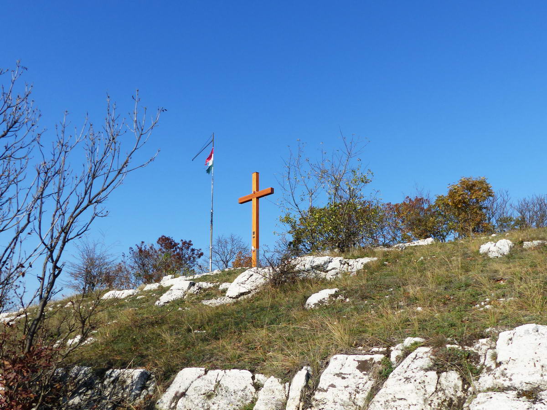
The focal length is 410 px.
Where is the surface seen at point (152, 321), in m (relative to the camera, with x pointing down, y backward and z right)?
(2.45, -8.52, -2.55)

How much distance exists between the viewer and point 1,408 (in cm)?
463

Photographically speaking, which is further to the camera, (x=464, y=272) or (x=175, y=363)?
(x=464, y=272)

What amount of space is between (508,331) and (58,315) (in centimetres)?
1037

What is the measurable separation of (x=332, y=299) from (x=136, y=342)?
145 inches

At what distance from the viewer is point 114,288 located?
1611 centimetres

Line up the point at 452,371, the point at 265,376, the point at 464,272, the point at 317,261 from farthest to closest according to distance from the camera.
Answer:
the point at 317,261, the point at 464,272, the point at 265,376, the point at 452,371

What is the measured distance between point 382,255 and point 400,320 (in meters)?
5.77

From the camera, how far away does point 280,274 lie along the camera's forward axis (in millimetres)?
9594

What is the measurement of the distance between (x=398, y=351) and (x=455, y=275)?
3520 mm

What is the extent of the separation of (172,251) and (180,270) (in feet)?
16.3

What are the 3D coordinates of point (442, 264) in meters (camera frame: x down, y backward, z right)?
(1.31, -8.87, 3.70)

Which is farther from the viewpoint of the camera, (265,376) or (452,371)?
(265,376)

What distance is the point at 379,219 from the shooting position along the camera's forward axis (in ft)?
54.3

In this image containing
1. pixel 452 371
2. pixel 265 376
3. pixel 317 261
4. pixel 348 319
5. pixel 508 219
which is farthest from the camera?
pixel 508 219

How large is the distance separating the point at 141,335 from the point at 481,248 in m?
7.81

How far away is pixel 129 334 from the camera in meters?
7.86

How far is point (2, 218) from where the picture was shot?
5.19 metres

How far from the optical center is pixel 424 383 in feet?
13.9

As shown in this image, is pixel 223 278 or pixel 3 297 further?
pixel 223 278

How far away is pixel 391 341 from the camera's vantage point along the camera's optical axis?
17.0 feet

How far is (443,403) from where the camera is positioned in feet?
13.3

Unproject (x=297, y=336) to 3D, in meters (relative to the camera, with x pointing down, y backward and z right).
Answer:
(2.00, -6.15, 0.37)
